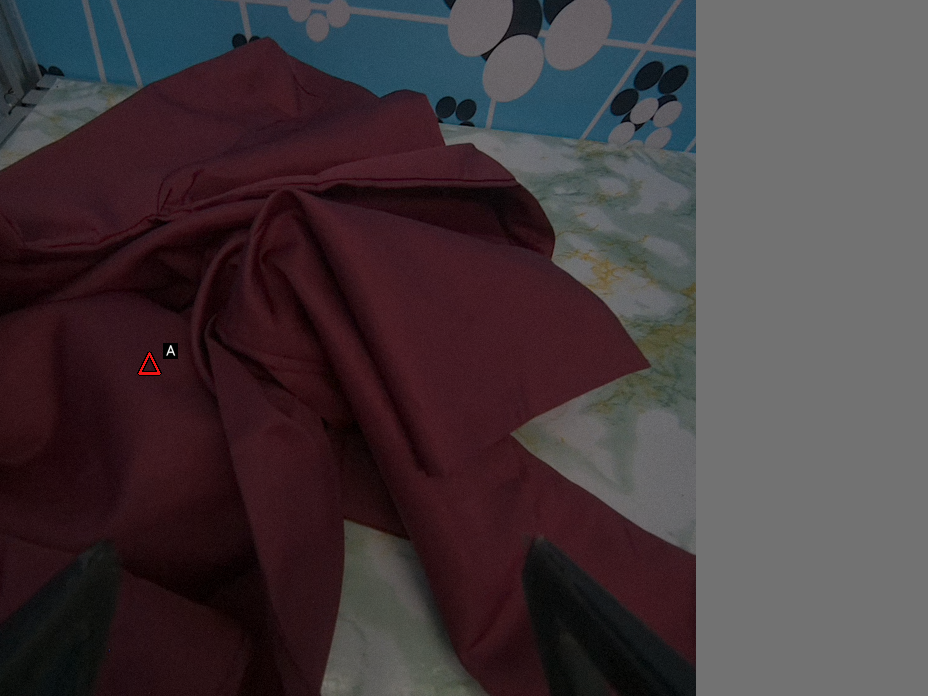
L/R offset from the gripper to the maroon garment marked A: left: 5.9 cm
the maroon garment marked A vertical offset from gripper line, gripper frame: up: 0.8 cm
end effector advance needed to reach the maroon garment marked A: 7.1 cm
